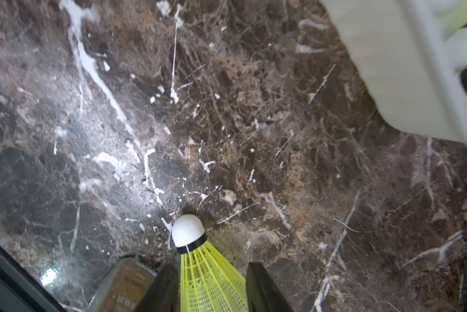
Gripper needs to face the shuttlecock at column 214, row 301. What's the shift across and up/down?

right by 0.1 centimeters, down by 5.7 centimeters

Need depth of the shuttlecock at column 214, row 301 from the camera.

13.8 centimeters

